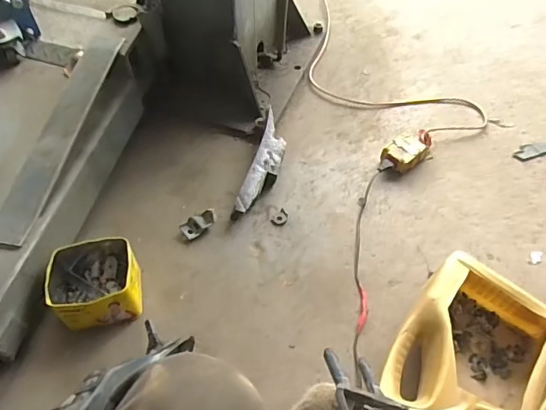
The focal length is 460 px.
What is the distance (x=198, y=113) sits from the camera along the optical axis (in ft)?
3.62

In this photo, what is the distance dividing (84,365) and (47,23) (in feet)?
3.53

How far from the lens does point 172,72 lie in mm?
1100

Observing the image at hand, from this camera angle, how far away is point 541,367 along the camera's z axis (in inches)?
26.11

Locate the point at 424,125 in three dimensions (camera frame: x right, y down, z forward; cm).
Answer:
(37.4, -19.6, 112.8)

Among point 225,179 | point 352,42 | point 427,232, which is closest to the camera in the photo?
point 427,232

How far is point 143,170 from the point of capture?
100.6cm

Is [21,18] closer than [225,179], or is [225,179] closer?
[225,179]

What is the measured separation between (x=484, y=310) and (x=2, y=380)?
2.657 ft

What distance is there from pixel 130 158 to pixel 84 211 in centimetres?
17.8

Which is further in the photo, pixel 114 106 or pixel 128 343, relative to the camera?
pixel 114 106

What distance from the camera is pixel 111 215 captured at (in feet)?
3.08

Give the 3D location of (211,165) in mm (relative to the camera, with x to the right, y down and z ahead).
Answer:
(-137, -89, 1031)

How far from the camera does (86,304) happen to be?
2.454 ft

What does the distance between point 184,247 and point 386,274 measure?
1.282 feet

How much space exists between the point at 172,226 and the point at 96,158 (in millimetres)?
201

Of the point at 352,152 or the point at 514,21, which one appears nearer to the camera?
the point at 352,152

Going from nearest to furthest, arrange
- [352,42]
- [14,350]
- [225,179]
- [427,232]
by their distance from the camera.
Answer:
[14,350] → [427,232] → [225,179] → [352,42]

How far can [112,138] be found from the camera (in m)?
0.97

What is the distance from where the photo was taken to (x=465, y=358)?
29.59 inches

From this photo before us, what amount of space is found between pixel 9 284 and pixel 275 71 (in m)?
0.81

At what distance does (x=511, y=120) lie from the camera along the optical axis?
1142 mm

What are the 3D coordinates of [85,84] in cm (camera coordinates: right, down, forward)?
(-37.5, -24.1, 92.9)
